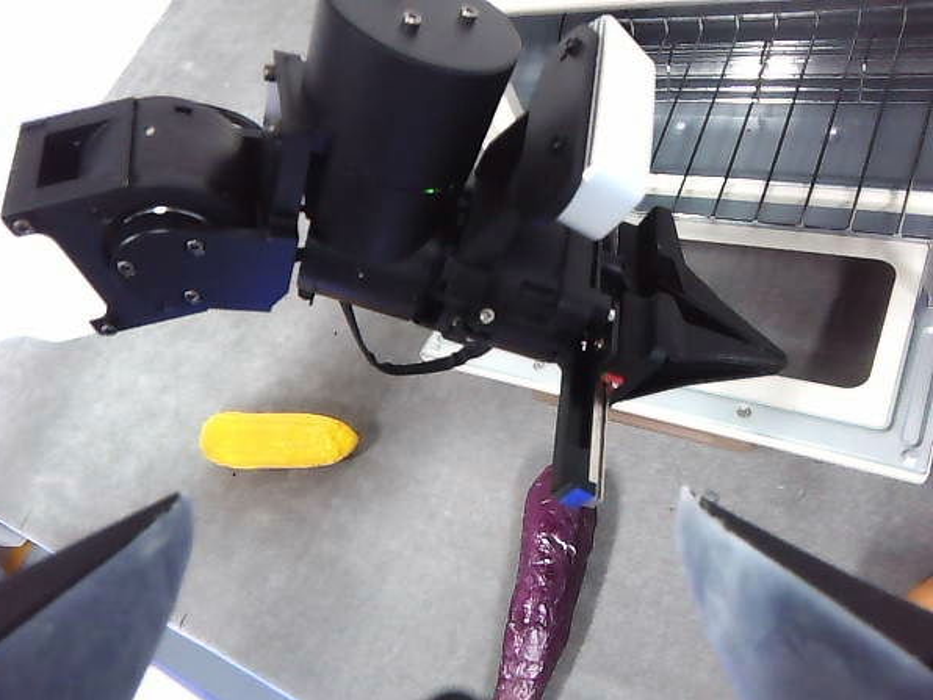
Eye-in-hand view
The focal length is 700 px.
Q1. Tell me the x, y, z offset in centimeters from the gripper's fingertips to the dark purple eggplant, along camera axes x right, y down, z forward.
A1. (5.8, 9.8, 25.4)

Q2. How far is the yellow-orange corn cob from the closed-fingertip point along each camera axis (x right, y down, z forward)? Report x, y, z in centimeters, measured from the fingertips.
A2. (-11.9, 2.3, 37.7)

